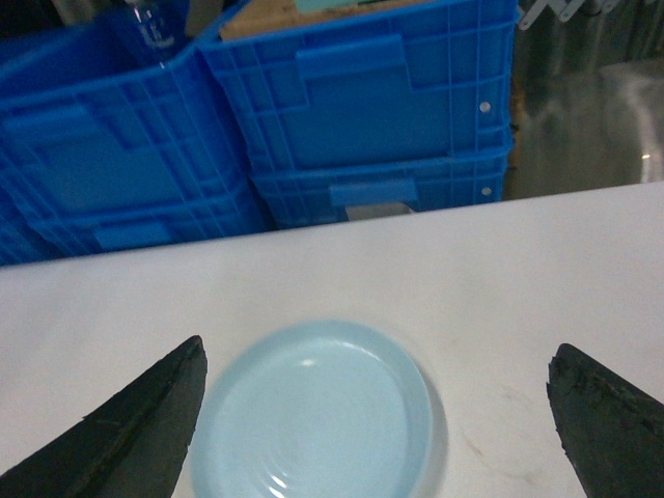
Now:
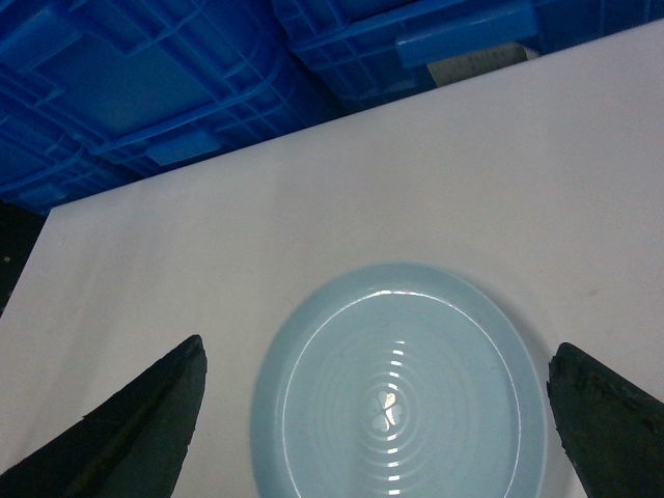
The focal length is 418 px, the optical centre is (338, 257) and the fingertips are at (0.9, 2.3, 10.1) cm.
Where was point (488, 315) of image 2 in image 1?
[393, 356]
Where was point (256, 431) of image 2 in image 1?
[195, 456]
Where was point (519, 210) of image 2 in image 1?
[408, 295]
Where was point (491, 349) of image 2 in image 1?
[394, 380]
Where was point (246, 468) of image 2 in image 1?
[186, 485]
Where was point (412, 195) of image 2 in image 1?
[334, 283]
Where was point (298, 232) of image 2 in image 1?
[238, 305]
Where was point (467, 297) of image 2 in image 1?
[378, 344]
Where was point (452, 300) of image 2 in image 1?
[367, 347]
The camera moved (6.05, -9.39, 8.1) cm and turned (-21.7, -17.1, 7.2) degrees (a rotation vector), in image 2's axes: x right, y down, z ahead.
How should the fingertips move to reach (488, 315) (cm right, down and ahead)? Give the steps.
In image 1: (393, 356)
Lens distortion: small
Corrected for the turn = (393, 356) rotated by (21.7, 17.1, -7.2) degrees = (532, 180)
Disparity in y = 180 - 315 = -135 px
Pixels from centre = 180 - 257 = -77 px
Depth = (focal length * move down - pixels from centre * move ahead) / disparity = (418 * (-9.39) - (-77) * 8.1) / (-135) = (-3925.02 - (-623.7)) / (-135) = -3301.32 / (-135) = 24.5 cm
Right of the camera = (x - centre x) * depth / focal length = (488 - 338) * 24.5 / 418 = 8.8 cm
Down from the camera = (y - centre y) * depth / focal length = (315 - 257) * 24.5 / 418 = 3.4 cm
Offset = (right, down, depth) - fingertips = (8.8, 3.4, 24.5) - (0.9, 2.3, 10.1) = (7.9, 1.1, 14.4) cm
Would closing now pinch that exact spot? no
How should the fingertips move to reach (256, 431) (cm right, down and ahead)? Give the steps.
In image 1: (195, 456)
Lens distortion: small
Corrected for the turn = (195, 456) rotated by (21.7, 17.1, -7.2) degrees = (346, 286)
Disparity in y = 286 - 431 = -145 px
Pixels from centre = 286 - 257 = 29 px
Depth = (focal length * move down - pixels from centre * move ahead) / disparity = (418 * (-9.39) - 29 * 8.1) / (-145) = (-3925.02 - 234.9) / (-145) = -4159.92 / (-145) = 28.7 cm
Right of the camera = (x - centre x) * depth / focal length = (256 - 338) * 28.7 / 418 = -5.6 cm
Down from the camera = (y - centre y) * depth / focal length = (431 - 257) * 28.7 / 418 = 11.9 cm
Offset = (right, down, depth) - fingertips = (-5.6, 11.9, 28.7) - (0.9, 2.3, 10.1) = (-6.5, 9.6, 18.6) cm
Would closing now pinch that exact spot? no
